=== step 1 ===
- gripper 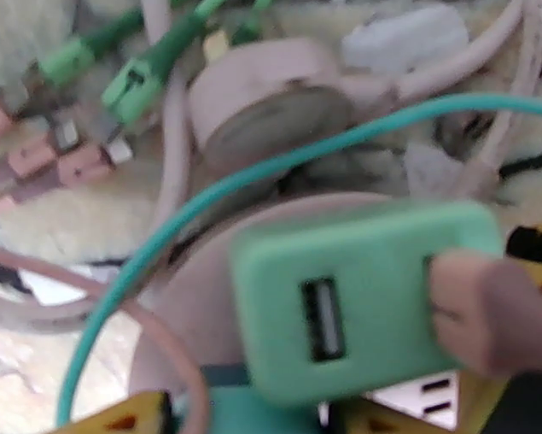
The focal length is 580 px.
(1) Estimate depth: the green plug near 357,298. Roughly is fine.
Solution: It's roughly 8 cm from the lens.
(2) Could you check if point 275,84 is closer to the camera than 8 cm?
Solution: Nope.
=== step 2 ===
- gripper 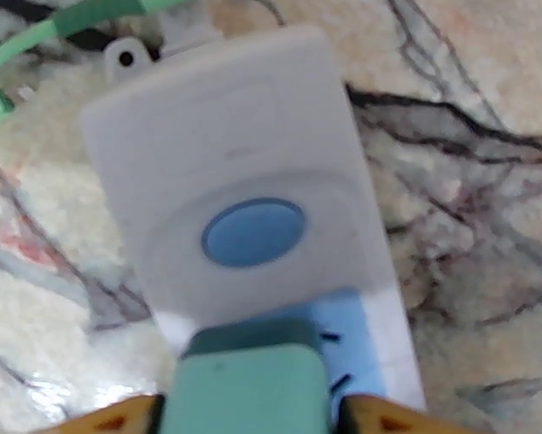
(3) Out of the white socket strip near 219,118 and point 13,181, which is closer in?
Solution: The white socket strip near 219,118, by the look of it.
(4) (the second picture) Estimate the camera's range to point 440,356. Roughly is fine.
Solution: Looks like 16 cm.
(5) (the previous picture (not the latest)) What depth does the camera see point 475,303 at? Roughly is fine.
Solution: The depth is 7 cm.
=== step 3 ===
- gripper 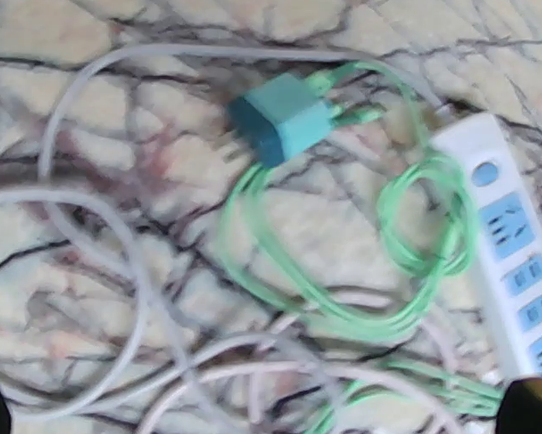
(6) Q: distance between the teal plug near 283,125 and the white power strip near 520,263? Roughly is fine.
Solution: It comes to 17 cm.
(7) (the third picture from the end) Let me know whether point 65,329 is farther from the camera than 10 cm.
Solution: Yep.
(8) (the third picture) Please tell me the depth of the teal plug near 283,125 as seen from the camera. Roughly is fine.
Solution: 29 cm from the camera.
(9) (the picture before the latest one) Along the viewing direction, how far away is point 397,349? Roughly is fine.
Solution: About 12 cm from the camera.
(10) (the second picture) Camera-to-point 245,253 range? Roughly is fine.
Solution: Close to 11 cm.
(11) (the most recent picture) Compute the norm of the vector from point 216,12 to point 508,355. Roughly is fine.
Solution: Estimated: 28 cm.
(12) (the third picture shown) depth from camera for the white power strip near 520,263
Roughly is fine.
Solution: About 32 cm from the camera.
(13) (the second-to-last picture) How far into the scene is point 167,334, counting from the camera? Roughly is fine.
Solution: I'd say 12 cm.
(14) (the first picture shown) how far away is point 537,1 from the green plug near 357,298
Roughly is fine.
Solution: approx 12 cm
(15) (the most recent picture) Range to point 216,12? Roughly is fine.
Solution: Its depth is about 34 cm.
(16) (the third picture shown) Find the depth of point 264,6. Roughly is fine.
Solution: 34 cm or so.
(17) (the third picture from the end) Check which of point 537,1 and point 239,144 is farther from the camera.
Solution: Point 537,1 is further away.
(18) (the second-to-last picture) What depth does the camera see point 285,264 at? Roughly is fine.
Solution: Roughly 11 cm from the viewpoint.
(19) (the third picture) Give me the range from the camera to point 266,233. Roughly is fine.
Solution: 32 cm, roughly.
